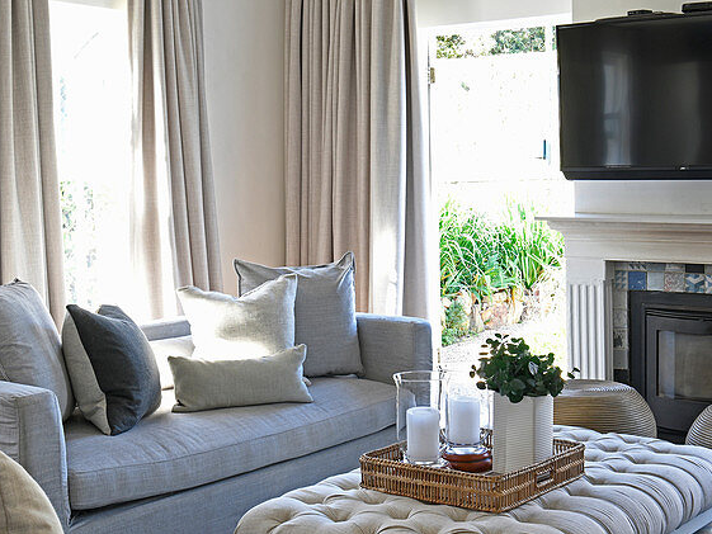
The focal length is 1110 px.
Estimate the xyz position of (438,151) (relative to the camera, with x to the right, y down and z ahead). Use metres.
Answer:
(0.46, -0.65, 6.24)

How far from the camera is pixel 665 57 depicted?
4.78 m

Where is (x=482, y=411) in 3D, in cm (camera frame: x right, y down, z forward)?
(40, 45, 343)

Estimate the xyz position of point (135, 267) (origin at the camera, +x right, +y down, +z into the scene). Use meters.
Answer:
(-1.09, 0.00, 5.57)

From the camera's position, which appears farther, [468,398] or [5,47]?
[5,47]

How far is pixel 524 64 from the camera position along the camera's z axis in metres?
7.59

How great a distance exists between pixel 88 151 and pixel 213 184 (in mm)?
680

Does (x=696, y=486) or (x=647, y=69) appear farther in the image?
(x=647, y=69)

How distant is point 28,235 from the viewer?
16.1 feet

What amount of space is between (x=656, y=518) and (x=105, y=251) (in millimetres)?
3407

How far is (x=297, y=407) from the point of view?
14.0ft

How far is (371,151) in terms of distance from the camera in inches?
237

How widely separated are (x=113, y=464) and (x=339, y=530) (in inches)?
37.6

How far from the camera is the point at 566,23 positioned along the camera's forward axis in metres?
5.58

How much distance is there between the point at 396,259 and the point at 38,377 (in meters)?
2.68

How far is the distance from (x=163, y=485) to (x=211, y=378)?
0.62m

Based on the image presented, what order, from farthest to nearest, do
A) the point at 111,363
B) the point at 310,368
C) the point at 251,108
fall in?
the point at 251,108
the point at 310,368
the point at 111,363

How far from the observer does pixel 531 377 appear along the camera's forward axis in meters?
3.16

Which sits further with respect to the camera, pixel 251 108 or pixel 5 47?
pixel 251 108

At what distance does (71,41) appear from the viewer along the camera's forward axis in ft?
18.1

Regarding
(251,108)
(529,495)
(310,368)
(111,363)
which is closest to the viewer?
(529,495)

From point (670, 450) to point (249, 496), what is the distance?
148 centimetres

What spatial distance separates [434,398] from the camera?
11.0 ft
